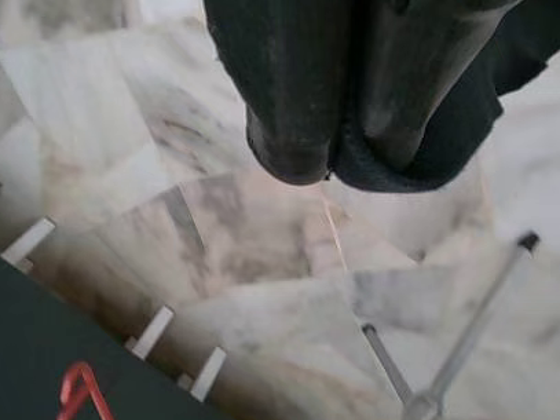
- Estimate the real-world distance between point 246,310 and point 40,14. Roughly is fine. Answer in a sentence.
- I'd say 697 mm.
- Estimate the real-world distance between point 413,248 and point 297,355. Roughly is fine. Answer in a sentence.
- I'd say 431 mm.
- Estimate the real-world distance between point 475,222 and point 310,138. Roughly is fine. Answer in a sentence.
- I'd say 884 mm.
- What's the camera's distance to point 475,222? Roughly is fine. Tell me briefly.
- Estimated at 897 mm.
